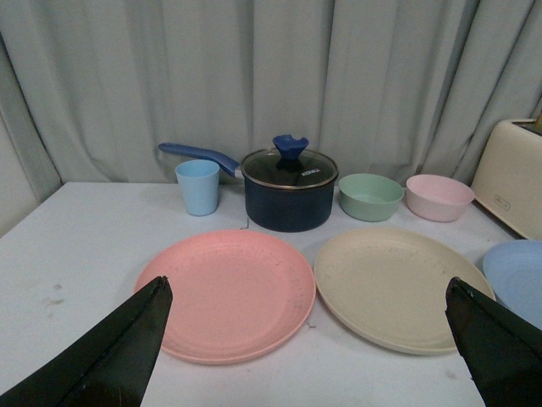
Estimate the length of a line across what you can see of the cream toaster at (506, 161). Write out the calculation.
Physical size ≈ 18.8 cm
Opposite edges: (506, 120), (506, 224)
Size in the image = 224 - 120 = 104 px
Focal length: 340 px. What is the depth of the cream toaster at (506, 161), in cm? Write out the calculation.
Depth = focal length * physical size / size in the image = 340 * 18.8 / 104 = 61.5 cm
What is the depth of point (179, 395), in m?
0.33
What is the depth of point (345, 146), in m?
0.66
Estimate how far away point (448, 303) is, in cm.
9.9
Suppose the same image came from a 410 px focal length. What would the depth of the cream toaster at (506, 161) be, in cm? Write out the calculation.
Depth = focal length * physical size / size in the image = 410 * 18.8 / 104 = 74.1 cm
